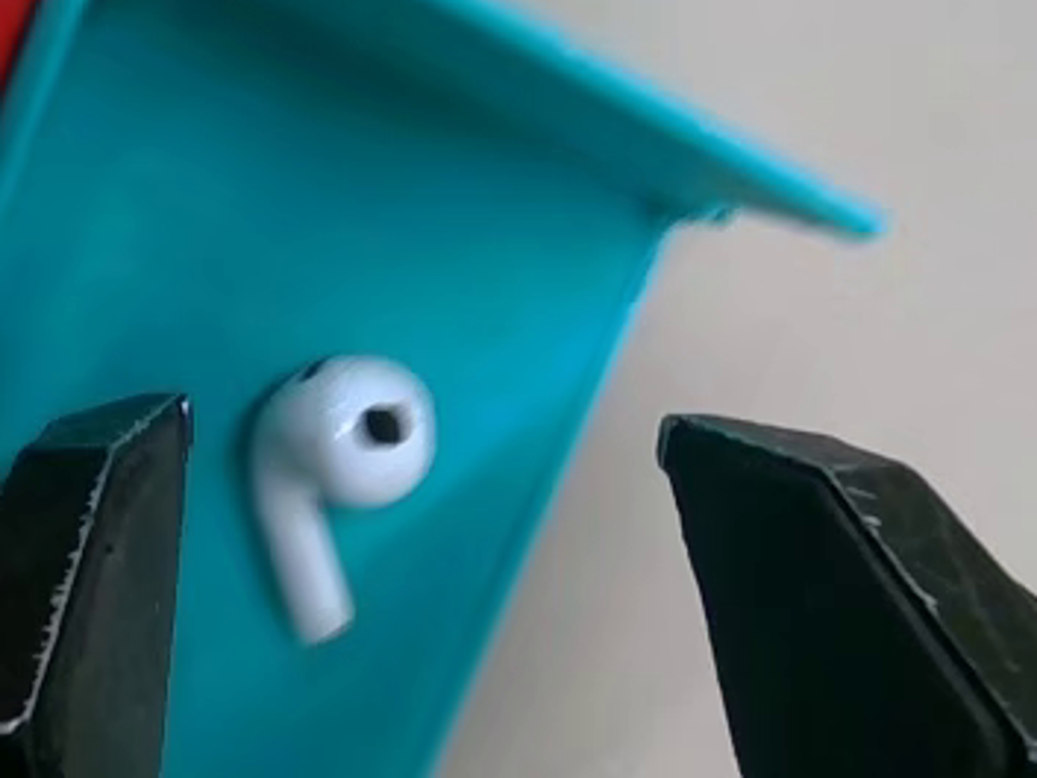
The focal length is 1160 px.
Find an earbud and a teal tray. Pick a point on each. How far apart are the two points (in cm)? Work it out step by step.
Earbud: at (348, 430), depth ≈ 11.6 cm
Teal tray: at (283, 151), depth ≈ 11.5 cm
Difference across the image ≈ 2.8 cm
Depth difference = 11.6 - 11.5 = 0.1 cm
Total distance = sqrt(difference across the image^2 + depth difference^2) = sqrt(2.8^2 + 0.1^2) = 2.8 cm
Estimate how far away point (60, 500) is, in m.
0.073
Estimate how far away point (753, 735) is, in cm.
8.5
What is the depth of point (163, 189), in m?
0.110
